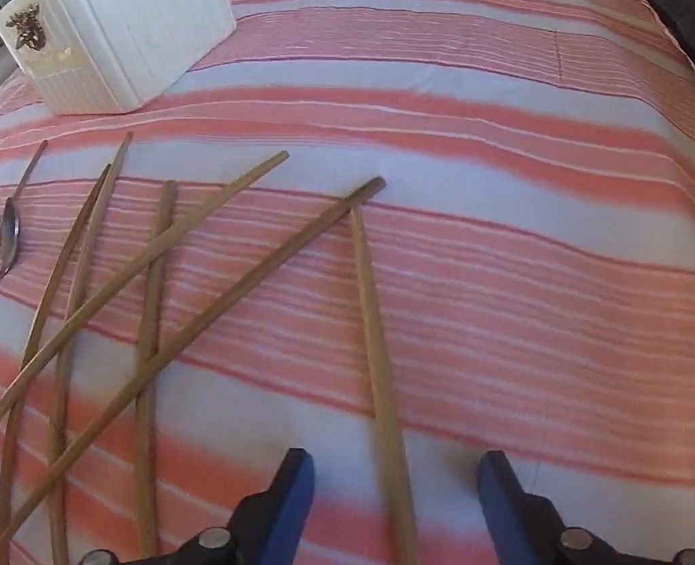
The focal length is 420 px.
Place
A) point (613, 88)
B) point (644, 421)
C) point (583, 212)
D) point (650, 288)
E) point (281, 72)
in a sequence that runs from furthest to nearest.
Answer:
1. point (281, 72)
2. point (613, 88)
3. point (583, 212)
4. point (650, 288)
5. point (644, 421)

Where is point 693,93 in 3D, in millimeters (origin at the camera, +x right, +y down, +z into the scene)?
(222, -142, 185)

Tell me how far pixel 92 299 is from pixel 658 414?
0.231 meters

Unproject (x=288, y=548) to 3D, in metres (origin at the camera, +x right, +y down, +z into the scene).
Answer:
(-0.015, 0.061, 0.082)

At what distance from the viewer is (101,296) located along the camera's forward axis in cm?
16.6

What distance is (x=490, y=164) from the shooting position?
0.546ft

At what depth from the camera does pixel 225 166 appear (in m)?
0.191

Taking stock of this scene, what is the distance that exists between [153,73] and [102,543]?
266 millimetres

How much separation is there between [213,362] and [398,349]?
0.215ft

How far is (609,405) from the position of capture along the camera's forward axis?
0.111 m

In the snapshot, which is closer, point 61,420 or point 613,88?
point 61,420

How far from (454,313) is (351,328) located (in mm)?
35

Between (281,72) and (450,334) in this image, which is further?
(281,72)

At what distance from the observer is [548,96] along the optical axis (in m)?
0.185

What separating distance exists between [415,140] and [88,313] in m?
0.165

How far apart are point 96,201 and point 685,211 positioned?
285mm

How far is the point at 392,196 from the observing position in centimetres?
16.5

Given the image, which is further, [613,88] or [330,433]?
[613,88]

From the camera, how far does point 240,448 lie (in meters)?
0.126

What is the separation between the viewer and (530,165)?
164mm

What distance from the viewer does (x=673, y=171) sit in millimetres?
144

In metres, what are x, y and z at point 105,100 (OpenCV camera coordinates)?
(-0.169, -0.132, 0.234)

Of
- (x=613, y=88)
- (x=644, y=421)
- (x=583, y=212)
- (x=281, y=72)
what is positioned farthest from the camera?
(x=281, y=72)
